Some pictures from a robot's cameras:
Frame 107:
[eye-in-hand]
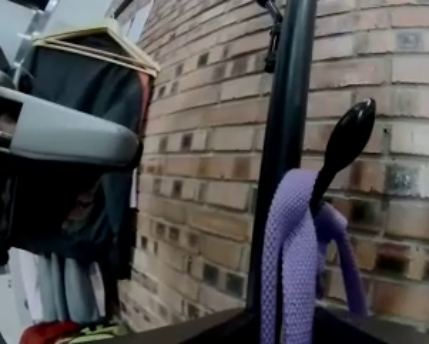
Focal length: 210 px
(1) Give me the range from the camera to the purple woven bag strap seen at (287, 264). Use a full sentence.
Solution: Relative to the camera, the purple woven bag strap seen at (287, 264) sits at a depth of 87 mm.
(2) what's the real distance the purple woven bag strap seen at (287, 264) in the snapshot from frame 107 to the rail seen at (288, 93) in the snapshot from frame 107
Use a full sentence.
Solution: The real-world distance between the purple woven bag strap seen at (287, 264) in the snapshot from frame 107 and the rail seen at (288, 93) in the snapshot from frame 107 is approximately 98 mm.
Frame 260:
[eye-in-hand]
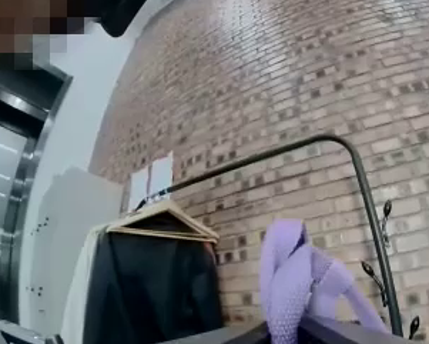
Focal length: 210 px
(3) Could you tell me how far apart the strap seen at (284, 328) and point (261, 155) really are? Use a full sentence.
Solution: Taking depth into account, the strap seen at (284, 328) and point (261, 155) are 671 mm apart.
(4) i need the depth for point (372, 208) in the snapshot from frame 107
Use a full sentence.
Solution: The camera is separated from point (372, 208) in the snapshot from frame 107 by 257 mm.
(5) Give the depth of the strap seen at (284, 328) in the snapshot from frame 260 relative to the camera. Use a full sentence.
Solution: The estimated depth of the strap seen at (284, 328) in the snapshot from frame 260 from the camera is 77 mm.
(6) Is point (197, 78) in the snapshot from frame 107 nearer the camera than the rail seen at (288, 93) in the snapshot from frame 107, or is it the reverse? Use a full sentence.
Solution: From the camera's viewpoint, the closer of point (197, 78) in the snapshot from frame 107 and the rail seen at (288, 93) in the snapshot from frame 107 is the rail seen at (288, 93) in the snapshot from frame 107.
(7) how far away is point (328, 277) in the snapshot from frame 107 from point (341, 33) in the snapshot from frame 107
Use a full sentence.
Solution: In the real scene, point (341, 33) in the snapshot from frame 107 and point (328, 277) in the snapshot from frame 107 are separated by 456 mm, point to point.
